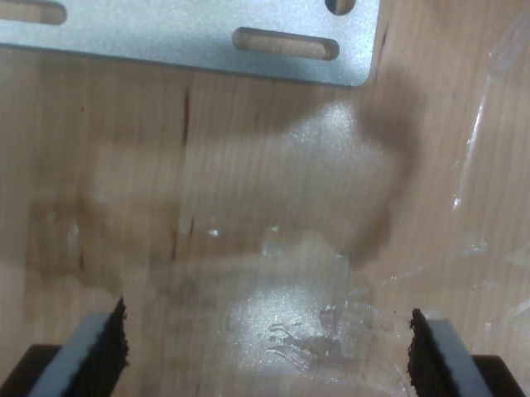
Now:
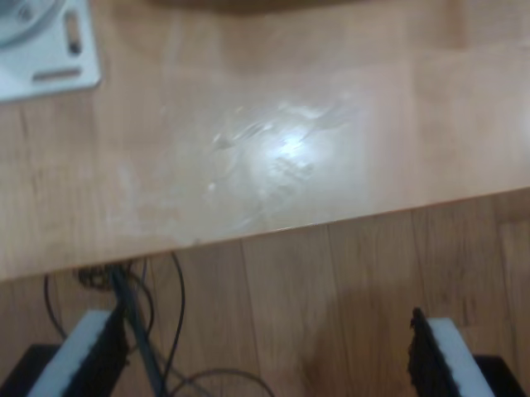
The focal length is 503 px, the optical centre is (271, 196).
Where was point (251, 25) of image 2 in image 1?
out of view
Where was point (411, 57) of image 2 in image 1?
out of view
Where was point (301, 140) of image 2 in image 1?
out of view
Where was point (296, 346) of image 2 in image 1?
hidden
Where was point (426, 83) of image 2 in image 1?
out of view
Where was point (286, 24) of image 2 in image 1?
out of view
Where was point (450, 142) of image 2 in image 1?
out of view
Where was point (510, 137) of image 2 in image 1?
out of view
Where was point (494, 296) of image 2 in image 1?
out of view
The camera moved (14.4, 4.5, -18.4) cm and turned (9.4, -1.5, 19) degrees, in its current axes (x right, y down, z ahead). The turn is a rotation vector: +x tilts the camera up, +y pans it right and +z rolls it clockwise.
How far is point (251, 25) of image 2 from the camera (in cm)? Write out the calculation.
In image 1: out of view, so can't triangulate
Estimated depth: about 34.1 cm
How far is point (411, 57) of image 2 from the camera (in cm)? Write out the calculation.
In image 1: out of view, so can't triangulate
Estimated depth: about 33.7 cm
